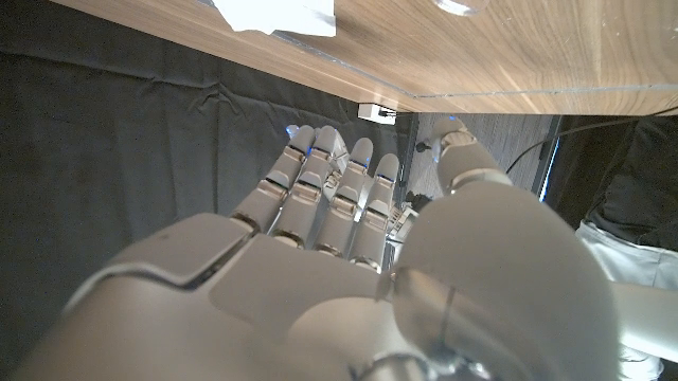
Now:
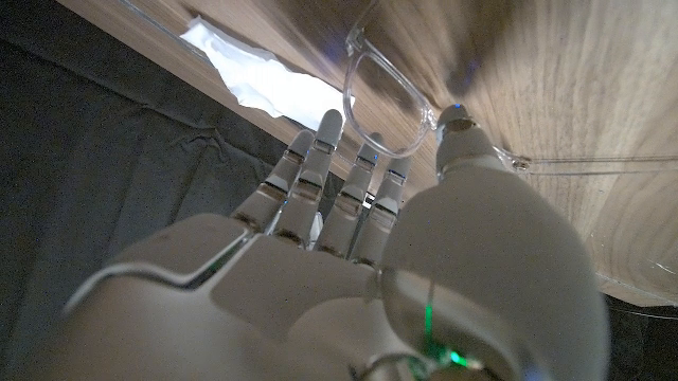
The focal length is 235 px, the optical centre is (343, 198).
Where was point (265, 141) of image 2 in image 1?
[266, 81]
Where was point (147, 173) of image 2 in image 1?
[180, 142]
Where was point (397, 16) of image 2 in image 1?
out of view
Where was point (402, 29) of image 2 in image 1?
out of view
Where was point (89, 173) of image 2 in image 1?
[137, 155]
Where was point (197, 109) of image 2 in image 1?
[197, 68]
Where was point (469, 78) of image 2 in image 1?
out of view
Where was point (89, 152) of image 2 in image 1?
[130, 137]
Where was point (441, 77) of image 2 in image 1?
out of view
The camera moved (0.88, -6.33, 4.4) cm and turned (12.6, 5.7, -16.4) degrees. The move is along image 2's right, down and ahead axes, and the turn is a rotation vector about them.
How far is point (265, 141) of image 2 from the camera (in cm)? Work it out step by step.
Match in image 1: (266, 81)
Lens distortion: small, but non-square pixels can throw off triangulation
Estimated depth ≈ 63.1 cm
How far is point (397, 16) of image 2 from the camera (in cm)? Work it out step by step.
Match in image 1: out of view, so can't triangulate
Estimated depth ≈ 10.4 cm
